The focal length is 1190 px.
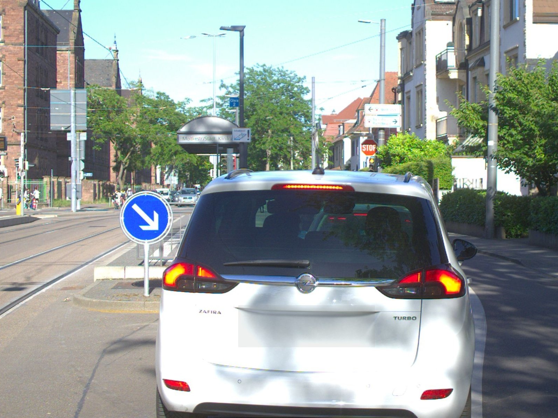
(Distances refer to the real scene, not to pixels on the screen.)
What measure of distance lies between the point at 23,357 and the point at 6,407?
2.58 m

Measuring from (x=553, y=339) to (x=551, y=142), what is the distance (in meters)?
22.2

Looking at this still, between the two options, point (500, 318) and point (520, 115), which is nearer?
point (500, 318)

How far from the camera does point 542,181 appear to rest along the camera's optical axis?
3727 cm

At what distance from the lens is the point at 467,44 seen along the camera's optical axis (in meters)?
66.1

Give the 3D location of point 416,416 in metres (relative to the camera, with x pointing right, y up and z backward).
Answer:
(0.71, -1.06, -6.16)

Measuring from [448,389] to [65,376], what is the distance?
14.2 feet

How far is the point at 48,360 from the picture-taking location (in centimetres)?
1056

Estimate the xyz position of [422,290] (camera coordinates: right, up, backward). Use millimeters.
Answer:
(756, -427, -6276)

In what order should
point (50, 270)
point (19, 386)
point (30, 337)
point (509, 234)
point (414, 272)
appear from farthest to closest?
1. point (509, 234)
2. point (50, 270)
3. point (30, 337)
4. point (19, 386)
5. point (414, 272)

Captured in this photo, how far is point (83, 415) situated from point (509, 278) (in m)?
13.9

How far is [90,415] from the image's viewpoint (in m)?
7.94

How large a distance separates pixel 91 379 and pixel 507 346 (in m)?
4.59

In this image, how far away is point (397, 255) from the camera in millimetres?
6257

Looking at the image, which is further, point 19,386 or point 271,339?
point 19,386

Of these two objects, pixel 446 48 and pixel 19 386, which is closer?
pixel 19 386

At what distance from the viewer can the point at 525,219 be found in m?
34.0

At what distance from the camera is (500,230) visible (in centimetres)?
3433

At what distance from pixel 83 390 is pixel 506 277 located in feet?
43.3

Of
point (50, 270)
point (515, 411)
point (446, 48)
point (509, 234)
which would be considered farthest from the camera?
point (446, 48)

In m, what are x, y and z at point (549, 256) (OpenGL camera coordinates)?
(5.90, -1.04, -26.06)

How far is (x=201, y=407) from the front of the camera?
629 cm

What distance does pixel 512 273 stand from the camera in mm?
21884
